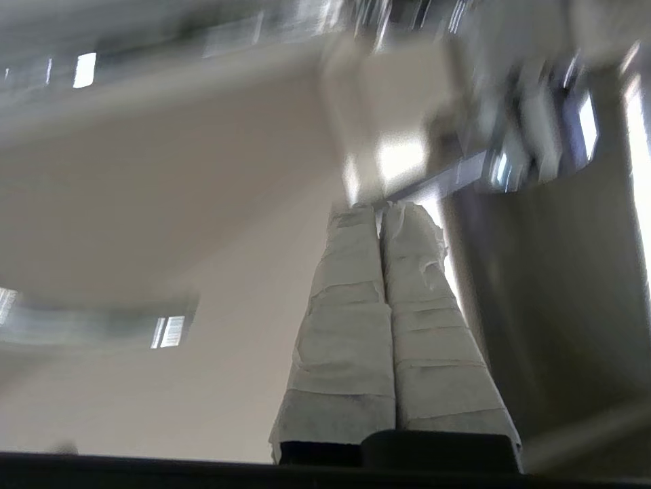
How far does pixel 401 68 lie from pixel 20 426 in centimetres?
63.6

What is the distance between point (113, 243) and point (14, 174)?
0.137m

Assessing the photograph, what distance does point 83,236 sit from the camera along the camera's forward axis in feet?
1.794

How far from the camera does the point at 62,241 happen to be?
1.786 feet

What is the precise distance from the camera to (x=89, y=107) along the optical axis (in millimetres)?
526

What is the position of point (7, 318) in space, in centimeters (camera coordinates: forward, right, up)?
(54.9, -39.8, -9.2)

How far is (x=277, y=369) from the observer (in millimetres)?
606

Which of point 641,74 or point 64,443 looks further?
point 64,443

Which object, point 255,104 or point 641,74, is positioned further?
point 255,104

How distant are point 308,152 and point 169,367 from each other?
33.6 centimetres

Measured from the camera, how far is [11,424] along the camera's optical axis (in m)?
0.565

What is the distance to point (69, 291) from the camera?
55.4 cm

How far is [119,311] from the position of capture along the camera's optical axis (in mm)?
566

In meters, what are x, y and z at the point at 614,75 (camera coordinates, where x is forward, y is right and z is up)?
(0.426, 0.287, 0.167)

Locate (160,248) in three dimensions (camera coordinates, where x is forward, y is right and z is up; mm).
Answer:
(562, -211, -5)

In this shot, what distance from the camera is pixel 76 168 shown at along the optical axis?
1.760 ft

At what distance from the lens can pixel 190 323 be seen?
22.85 inches

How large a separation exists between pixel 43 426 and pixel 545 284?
64.3 cm

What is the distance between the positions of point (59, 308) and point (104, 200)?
0.487 feet

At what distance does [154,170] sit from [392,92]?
304mm
